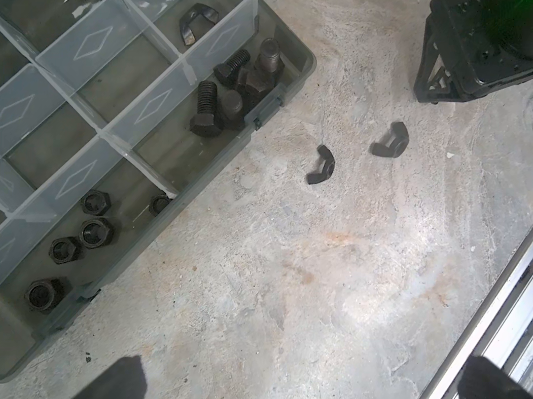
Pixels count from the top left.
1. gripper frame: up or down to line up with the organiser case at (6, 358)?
down
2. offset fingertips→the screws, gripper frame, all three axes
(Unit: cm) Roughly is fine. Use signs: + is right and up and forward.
(-5, +2, +19)
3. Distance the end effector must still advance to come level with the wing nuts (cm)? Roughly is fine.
22
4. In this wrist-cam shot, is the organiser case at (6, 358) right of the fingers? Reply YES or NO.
NO
